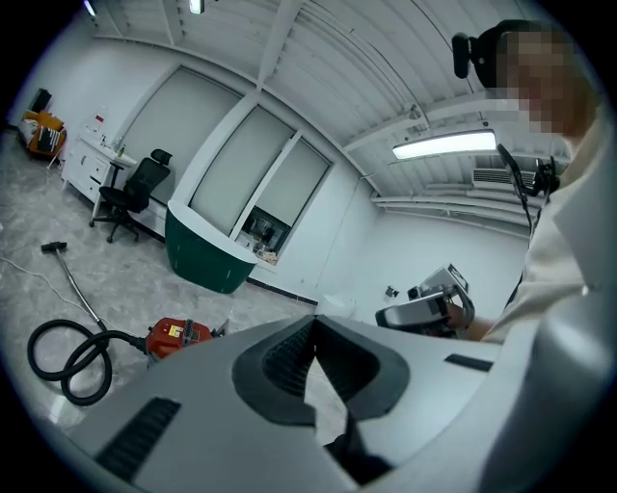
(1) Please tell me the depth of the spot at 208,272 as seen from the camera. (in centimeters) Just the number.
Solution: 140.0
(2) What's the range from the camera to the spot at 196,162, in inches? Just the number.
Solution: 61.0
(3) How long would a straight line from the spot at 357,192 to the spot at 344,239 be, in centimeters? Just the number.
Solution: 100.2
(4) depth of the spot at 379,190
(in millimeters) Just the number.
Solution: 2818
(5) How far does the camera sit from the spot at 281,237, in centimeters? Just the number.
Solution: 258.2
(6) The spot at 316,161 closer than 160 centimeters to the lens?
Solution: no
